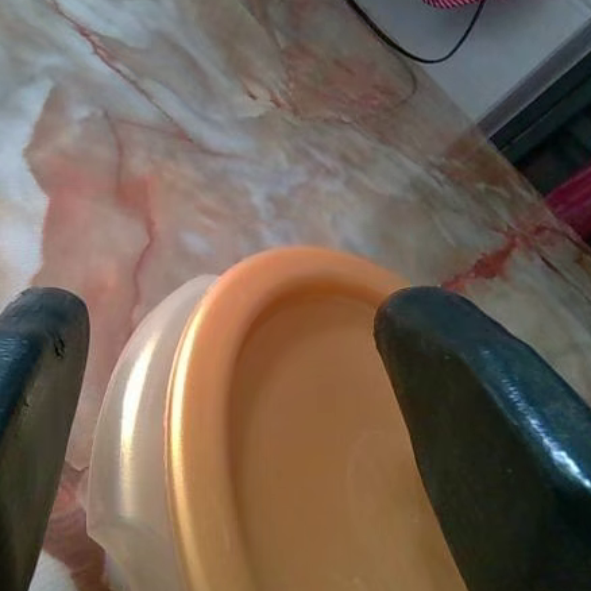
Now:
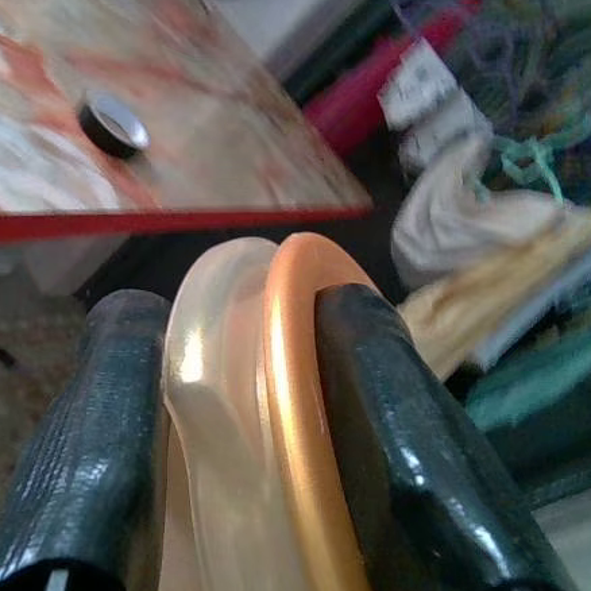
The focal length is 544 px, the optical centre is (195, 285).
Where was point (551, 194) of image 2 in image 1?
out of view
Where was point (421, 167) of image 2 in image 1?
out of view
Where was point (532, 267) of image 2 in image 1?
out of view
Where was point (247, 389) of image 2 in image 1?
moved
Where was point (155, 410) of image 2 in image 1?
on the gripper
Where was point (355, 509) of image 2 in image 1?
on the gripper
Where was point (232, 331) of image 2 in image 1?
moved
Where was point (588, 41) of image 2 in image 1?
out of view
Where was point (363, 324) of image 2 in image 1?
on the gripper
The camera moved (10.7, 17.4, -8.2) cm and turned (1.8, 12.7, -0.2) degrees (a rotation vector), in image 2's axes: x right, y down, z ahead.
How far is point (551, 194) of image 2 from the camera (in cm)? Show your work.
Match in image 1: out of view, so can't triangulate
Depth ~ 66.8 cm
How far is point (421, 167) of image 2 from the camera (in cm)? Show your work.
Match in image 1: out of view, so can't triangulate
Depth ~ 81.7 cm
